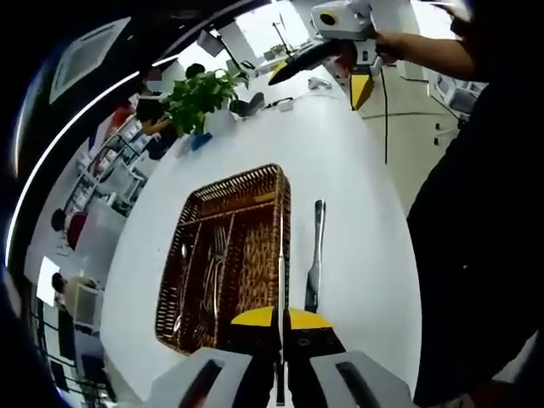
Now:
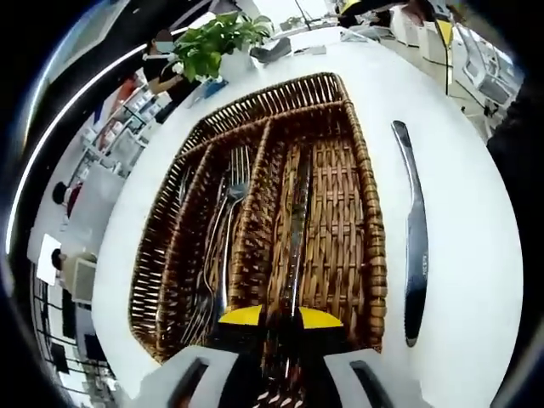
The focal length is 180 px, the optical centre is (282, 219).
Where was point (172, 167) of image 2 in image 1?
[176, 231]
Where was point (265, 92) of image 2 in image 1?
[234, 178]
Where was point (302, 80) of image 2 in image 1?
[257, 170]
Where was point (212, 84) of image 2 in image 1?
[197, 136]
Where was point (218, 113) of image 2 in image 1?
[203, 189]
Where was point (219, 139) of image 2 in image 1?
[206, 220]
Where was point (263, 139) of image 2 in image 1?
[230, 229]
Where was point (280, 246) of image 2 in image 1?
[242, 288]
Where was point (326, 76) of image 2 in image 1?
[273, 166]
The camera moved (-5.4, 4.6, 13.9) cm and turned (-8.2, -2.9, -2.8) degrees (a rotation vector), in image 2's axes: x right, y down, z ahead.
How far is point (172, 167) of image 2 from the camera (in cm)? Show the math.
In image 1: (176, 231)
Lens distortion: too large to triangulate
Depth by eye: about 22.8 cm
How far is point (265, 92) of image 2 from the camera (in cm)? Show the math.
In image 1: (234, 178)
Lens distortion: too large to triangulate
Depth by eye: about 22.0 cm
